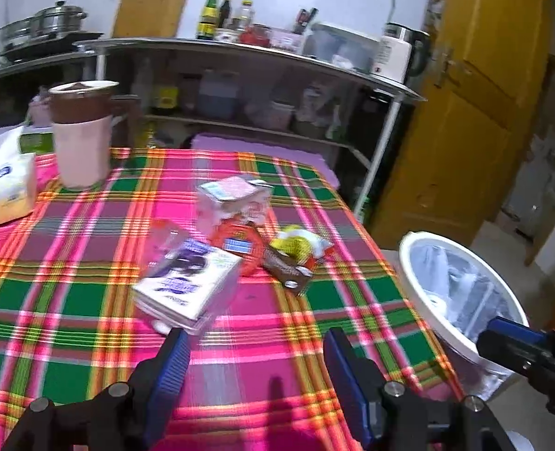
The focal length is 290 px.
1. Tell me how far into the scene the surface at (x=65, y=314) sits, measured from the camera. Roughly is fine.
169 millimetres.
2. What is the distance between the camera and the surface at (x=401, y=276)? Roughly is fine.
306 millimetres.
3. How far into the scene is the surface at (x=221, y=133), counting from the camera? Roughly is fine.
1200 millimetres.
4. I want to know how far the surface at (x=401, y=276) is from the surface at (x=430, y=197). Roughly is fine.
1085 millimetres.
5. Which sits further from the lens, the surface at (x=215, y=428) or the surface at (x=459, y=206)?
The surface at (x=459, y=206).
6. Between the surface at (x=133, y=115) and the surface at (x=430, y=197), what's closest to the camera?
The surface at (x=133, y=115).
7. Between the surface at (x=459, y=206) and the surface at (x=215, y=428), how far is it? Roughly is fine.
1530 millimetres.
